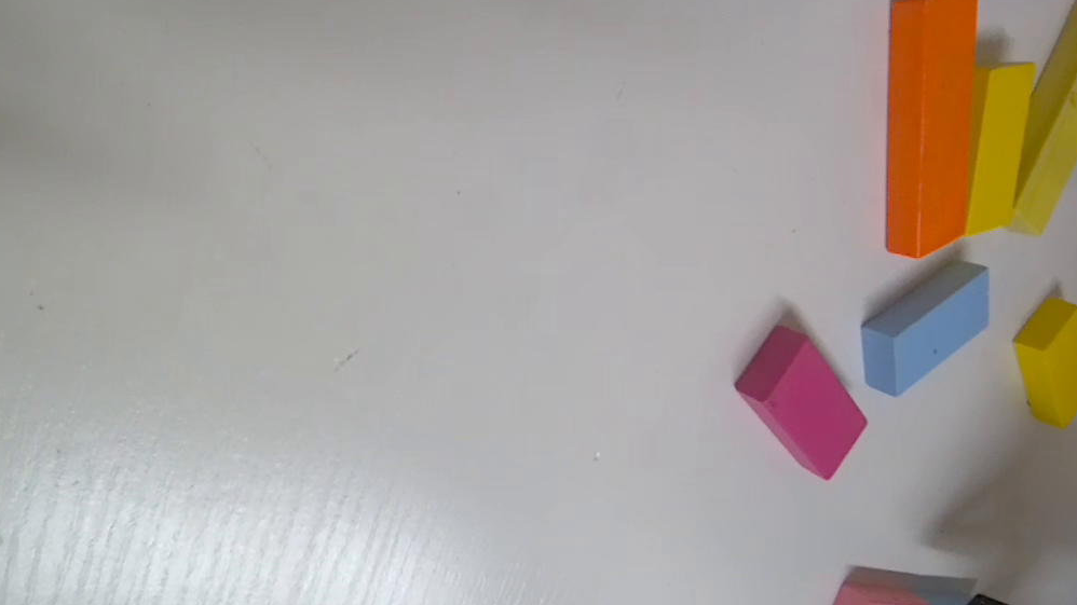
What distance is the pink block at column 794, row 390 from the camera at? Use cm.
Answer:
26.4
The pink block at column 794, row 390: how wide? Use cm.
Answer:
3.2
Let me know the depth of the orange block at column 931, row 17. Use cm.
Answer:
24.7
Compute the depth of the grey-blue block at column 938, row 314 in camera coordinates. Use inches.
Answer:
11.5
